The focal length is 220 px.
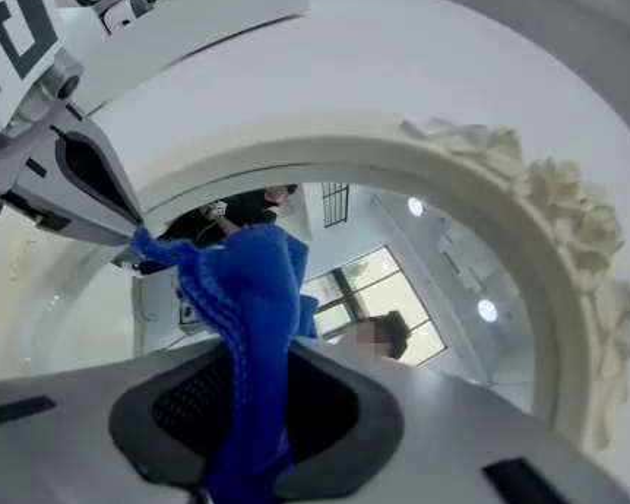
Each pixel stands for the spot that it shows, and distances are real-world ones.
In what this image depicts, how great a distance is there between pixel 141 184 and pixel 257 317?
8.75 inches

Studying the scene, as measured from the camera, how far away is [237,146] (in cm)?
19.7

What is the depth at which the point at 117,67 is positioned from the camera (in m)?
0.476

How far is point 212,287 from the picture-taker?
0.091 m

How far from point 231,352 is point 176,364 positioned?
0.080ft

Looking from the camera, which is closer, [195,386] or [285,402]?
[195,386]

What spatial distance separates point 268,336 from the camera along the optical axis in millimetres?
85

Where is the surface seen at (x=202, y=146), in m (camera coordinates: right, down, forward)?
(-0.122, -0.116, 0.205)

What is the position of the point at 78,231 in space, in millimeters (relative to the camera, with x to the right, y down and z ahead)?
(-143, -8, 87)

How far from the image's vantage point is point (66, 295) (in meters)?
0.184

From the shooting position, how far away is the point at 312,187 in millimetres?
5381

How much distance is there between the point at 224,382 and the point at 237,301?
0.114ft

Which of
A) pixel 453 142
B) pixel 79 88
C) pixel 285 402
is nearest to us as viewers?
pixel 285 402

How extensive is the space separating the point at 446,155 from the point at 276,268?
17.0 cm

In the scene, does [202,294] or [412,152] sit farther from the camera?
[412,152]

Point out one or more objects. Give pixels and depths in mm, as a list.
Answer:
- blue cloth (253, 327): 85 mm

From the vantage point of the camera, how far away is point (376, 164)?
0.668ft

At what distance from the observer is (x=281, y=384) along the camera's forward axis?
0.084 m
